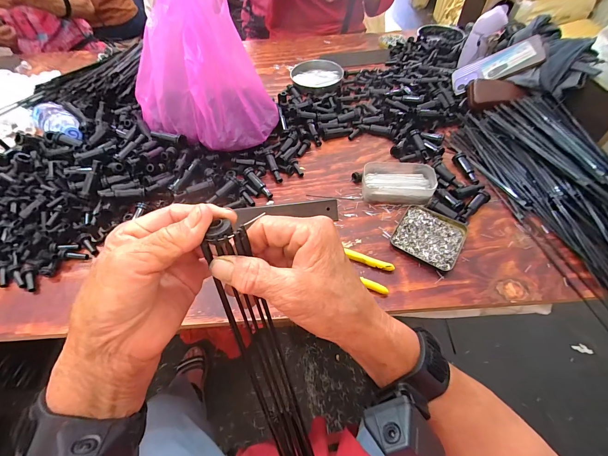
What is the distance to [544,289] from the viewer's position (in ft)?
1.299

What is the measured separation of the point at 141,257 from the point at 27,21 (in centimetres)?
138.9

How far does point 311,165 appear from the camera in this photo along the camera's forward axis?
1.848 feet

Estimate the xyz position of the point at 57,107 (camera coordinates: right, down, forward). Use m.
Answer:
(-0.506, -0.247, 0.599)

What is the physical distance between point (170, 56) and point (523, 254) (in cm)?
61.0

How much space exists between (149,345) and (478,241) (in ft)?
1.487

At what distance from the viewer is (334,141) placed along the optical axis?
0.604 m

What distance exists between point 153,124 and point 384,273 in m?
0.485

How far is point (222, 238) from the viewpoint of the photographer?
19.7 centimetres

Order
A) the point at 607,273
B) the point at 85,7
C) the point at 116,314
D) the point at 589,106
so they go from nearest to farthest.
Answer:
the point at 116,314 → the point at 607,273 → the point at 589,106 → the point at 85,7

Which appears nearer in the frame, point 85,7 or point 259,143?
point 259,143

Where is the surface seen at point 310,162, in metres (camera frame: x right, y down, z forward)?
(0.014, -0.127, 0.569)

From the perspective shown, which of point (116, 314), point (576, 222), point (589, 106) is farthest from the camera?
point (589, 106)

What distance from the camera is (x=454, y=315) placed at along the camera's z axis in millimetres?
450

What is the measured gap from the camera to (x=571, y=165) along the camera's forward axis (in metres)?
0.461

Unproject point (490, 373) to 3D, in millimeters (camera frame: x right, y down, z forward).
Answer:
(645, 504, 1013)

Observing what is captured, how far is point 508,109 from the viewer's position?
21.75 inches

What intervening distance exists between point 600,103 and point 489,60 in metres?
0.227

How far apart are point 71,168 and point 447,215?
64.0 cm

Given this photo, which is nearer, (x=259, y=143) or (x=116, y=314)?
(x=116, y=314)

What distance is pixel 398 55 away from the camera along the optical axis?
77.2cm

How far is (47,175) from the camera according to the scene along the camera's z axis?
509mm

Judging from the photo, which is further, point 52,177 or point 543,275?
point 52,177
